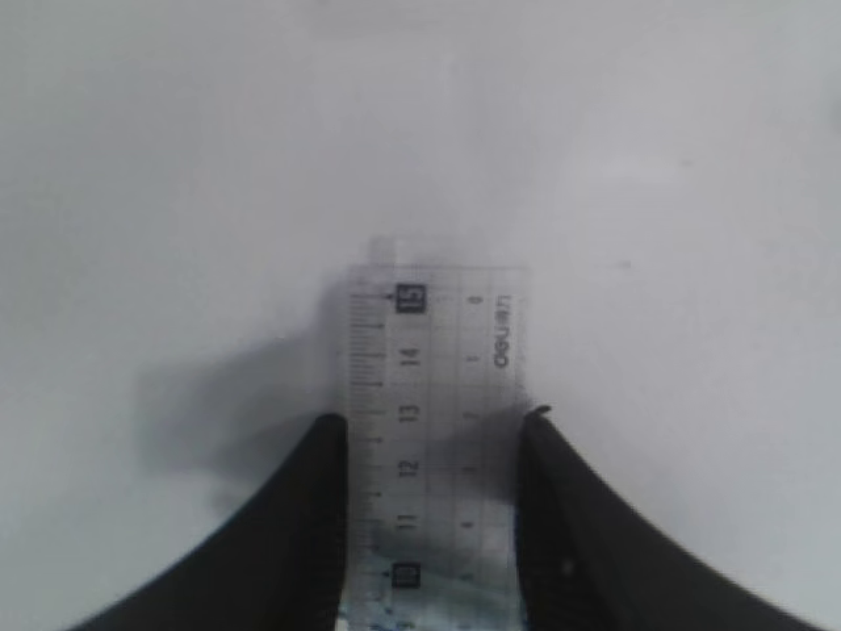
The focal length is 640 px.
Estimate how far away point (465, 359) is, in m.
0.107
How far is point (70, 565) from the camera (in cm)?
12.6
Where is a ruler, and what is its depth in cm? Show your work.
Location: (434, 393)
Edge pixels: (350, 447), (515, 449)
Apparent span = √((515 − 350)² + (449 − 447)²) = 165 px
True span ≈ 2.9 cm
Depth = focal length × true span / apparent span = 640 × 2.9 / 165 = 11.2 cm
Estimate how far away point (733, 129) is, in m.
0.109
